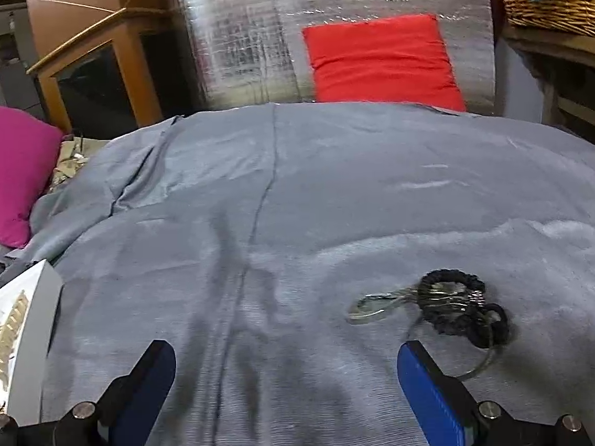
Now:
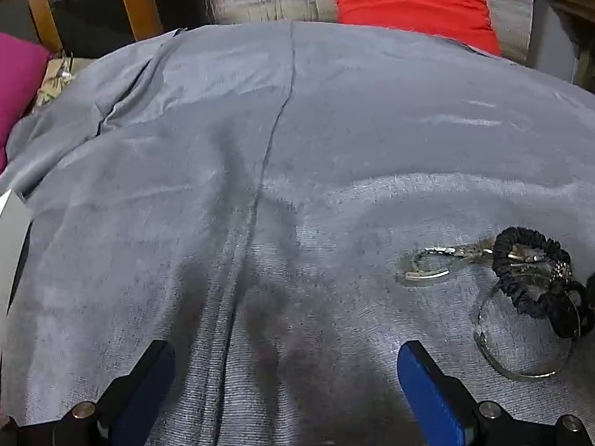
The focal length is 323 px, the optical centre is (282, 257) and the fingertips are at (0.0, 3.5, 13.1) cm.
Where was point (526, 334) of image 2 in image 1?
[447, 348]
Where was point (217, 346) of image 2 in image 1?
[215, 371]
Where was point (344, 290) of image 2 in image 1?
[309, 330]
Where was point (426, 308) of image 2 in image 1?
[366, 338]
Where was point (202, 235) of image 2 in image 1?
[204, 297]
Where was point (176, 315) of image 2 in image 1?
[187, 352]
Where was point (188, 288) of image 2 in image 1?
[195, 333]
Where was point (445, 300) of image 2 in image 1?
[382, 331]
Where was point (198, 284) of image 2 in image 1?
[202, 331]
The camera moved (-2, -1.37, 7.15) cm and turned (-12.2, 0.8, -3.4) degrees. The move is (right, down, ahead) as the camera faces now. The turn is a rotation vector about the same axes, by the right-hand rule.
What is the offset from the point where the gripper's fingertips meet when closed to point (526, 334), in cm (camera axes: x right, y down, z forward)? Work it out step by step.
Match in image 1: (447, 348)
Lens distortion: too large to triangulate
Estimated depth ≈ 13.1 cm
Right of the camera ≈ 13.0 cm
Down from the camera ≈ 4.1 cm
From the fingertips = (right, down, depth) - fingertips = (13.0, 4.1, 13.1) - (0.0, 3.5, 13.1) = (13.0, 0.6, 0.0) cm
Is that point where the fingertips would close? no
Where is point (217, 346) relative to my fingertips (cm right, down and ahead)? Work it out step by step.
Match in image 1: (215, 371)
Lens distortion: too large to triangulate
Estimated depth ≈ 15.2 cm
Right of the camera ≈ -3.2 cm
Down from the camera ≈ 4.3 cm
From the fingertips = (right, down, depth) - fingertips = (-3.2, 4.3, 15.2) - (0.0, 3.5, 13.1) = (-3.2, 0.8, 2.1) cm
Is that point where the fingertips would close? no
